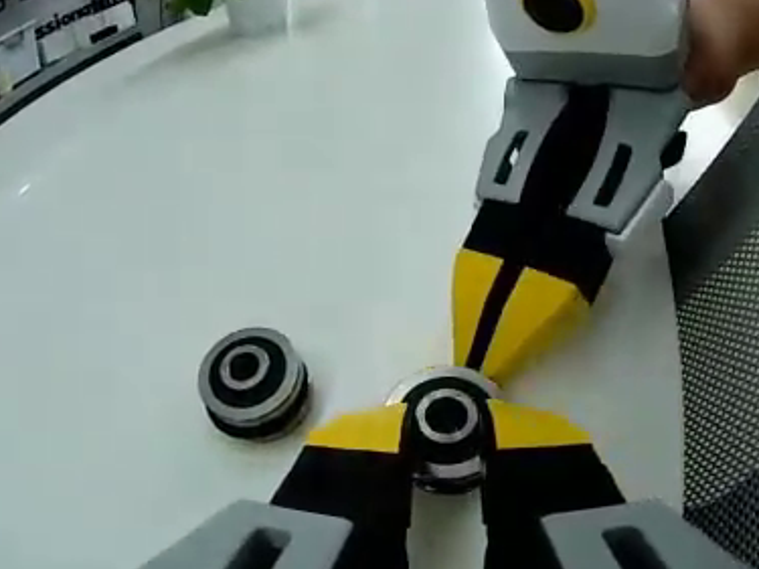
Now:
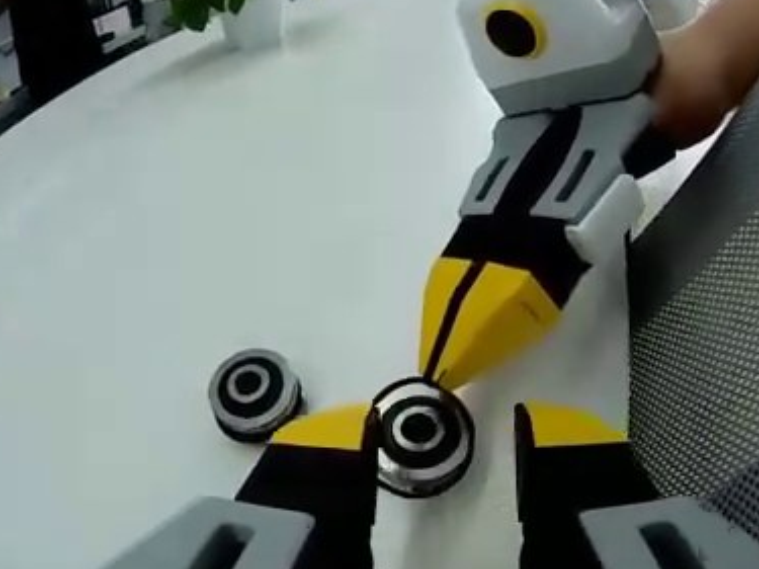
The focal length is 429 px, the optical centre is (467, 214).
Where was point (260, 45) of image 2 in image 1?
[265, 31]
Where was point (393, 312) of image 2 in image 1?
[410, 290]
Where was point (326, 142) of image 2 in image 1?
[335, 119]
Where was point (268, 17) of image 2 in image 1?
[273, 4]
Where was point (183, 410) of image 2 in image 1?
[172, 398]
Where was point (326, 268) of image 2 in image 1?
[335, 244]
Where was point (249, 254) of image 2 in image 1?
[251, 230]
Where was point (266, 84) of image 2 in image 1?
[271, 66]
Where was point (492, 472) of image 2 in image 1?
hidden
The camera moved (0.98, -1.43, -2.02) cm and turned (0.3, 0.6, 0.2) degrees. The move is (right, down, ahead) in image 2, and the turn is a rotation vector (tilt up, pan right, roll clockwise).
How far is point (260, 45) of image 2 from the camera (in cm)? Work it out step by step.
In image 1: (265, 31)
Lens distortion: too large to triangulate
Estimated depth: about 68.9 cm
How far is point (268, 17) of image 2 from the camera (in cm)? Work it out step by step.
In image 1: (273, 4)
Lens distortion: too large to triangulate
Estimated depth: about 66.7 cm
